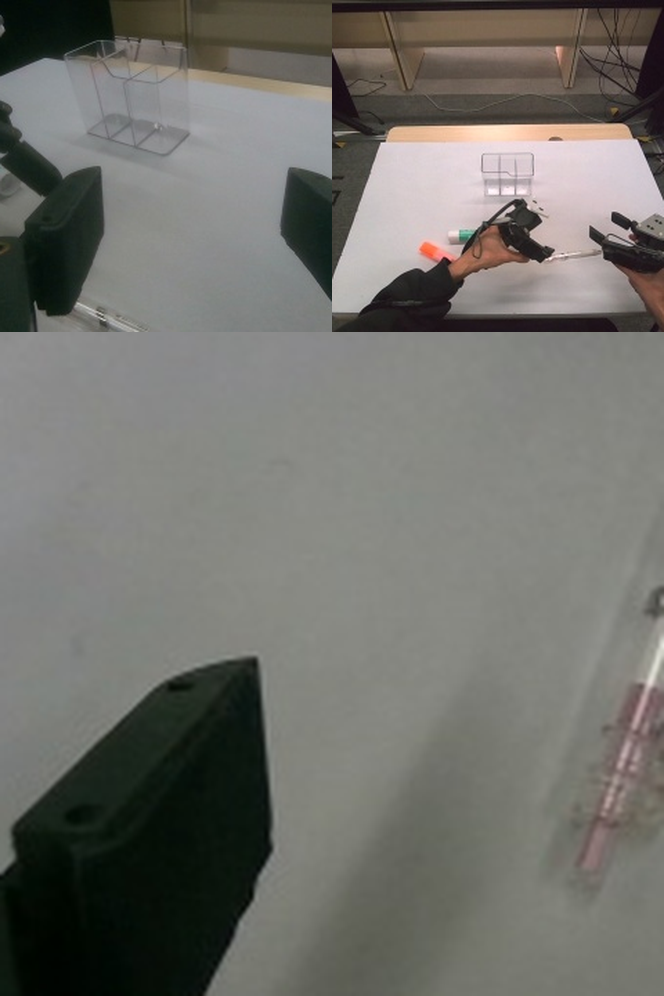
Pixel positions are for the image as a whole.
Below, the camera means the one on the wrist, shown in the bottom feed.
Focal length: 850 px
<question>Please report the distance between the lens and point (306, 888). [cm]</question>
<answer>Point (306, 888) sits 15.4 centimetres from the camera.</answer>
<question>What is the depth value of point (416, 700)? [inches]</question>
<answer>Relative to the camera, point (416, 700) sits at a depth of 6.5 inches.</answer>
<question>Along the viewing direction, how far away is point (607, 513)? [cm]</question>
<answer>In camera coordinates, point (607, 513) has a depth of 17.5 centimetres.</answer>
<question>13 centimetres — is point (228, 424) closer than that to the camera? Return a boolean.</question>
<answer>false</answer>
